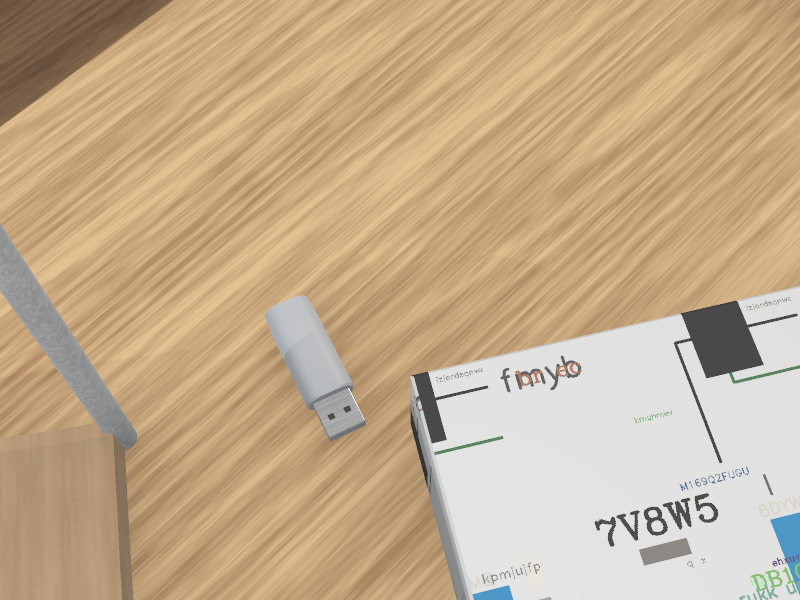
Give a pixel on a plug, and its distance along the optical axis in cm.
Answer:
[315,365], 34.7 cm

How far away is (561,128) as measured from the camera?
15.60 inches

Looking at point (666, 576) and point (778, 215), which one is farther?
point (778, 215)

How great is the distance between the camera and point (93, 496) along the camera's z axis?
325 mm

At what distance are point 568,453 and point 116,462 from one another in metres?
0.13

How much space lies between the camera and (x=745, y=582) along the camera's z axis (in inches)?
11.31

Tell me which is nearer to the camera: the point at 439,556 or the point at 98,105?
the point at 439,556

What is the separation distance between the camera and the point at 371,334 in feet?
1.19

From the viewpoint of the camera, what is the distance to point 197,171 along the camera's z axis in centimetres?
39.0

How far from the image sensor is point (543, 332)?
1.189 feet

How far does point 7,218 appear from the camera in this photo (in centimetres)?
38.3

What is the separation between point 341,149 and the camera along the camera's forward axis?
0.39 metres

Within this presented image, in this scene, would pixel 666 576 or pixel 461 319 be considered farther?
pixel 461 319

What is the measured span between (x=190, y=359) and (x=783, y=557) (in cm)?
18.3

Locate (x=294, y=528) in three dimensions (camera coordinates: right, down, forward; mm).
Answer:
(-31, 67, 336)

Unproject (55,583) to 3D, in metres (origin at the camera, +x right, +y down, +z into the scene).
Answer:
(-0.095, 0.078, 0.314)

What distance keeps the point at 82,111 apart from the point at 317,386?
0.457 feet

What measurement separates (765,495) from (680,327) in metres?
0.05
